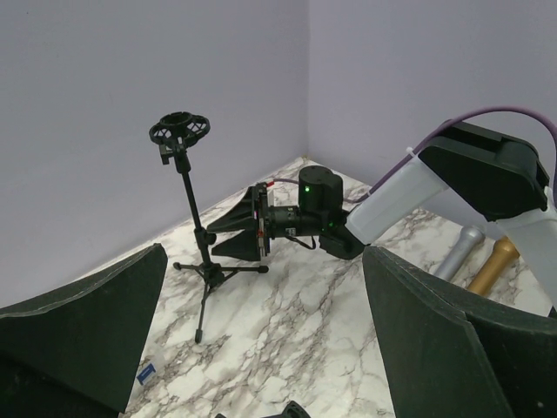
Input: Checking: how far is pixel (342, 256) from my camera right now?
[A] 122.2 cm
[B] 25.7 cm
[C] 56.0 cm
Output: [C] 56.0 cm
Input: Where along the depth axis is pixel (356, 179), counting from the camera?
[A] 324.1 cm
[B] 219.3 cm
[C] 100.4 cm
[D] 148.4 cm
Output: [C] 100.4 cm
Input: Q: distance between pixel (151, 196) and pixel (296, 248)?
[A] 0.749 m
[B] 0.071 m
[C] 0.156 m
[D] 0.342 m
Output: [D] 0.342 m
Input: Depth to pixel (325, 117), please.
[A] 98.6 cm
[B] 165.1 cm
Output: [A] 98.6 cm
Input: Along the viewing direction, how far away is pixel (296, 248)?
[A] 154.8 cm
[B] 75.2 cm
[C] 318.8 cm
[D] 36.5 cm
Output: [B] 75.2 cm
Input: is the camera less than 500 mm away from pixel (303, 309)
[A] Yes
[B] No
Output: [B] No
